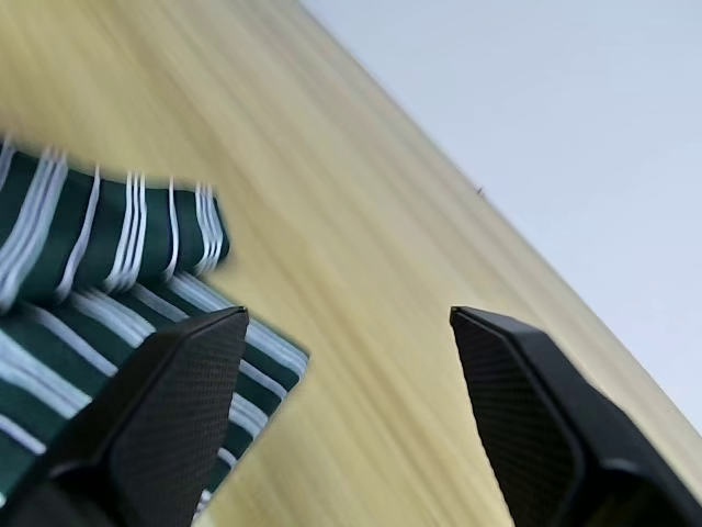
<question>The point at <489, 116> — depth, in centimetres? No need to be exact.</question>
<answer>I'd estimate 55 cm.</answer>
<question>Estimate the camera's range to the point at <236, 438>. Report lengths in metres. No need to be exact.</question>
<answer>Estimated at 0.15 m.</answer>
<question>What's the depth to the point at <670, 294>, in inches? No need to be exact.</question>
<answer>Around 19 in.</answer>
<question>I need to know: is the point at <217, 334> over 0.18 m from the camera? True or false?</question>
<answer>False</answer>
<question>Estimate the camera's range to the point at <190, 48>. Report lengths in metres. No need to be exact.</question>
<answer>It's about 0.32 m away.</answer>
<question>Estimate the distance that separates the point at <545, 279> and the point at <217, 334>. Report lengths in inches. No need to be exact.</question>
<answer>22 in</answer>
